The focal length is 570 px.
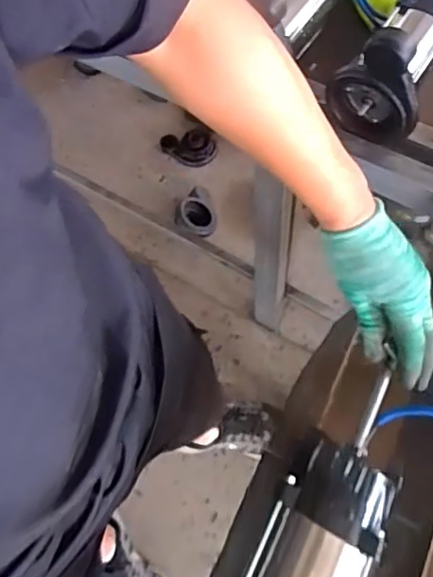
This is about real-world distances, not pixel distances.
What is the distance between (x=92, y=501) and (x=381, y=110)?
1.737 ft

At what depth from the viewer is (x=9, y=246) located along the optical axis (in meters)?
0.28

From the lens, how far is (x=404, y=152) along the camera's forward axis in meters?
0.72

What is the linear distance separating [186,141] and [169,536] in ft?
3.17

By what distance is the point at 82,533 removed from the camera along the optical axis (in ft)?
1.58

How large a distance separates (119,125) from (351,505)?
4.750 feet

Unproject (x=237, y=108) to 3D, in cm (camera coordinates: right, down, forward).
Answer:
(1.6, -13.7, 40.7)

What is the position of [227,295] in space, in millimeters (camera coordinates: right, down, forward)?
(31, -1, 1476)

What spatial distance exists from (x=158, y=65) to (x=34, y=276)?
186mm

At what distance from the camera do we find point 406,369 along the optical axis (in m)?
0.52

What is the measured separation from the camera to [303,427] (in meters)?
0.60

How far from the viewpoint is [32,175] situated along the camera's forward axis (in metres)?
0.29

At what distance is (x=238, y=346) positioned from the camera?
1.45m

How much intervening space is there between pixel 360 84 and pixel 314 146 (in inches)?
11.21

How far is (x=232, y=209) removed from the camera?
161.4 centimetres

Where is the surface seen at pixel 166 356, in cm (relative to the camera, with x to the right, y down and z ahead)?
(-4.7, 5.7, 59.4)

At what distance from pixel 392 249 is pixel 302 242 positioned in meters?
1.01

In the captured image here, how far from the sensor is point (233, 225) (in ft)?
5.28
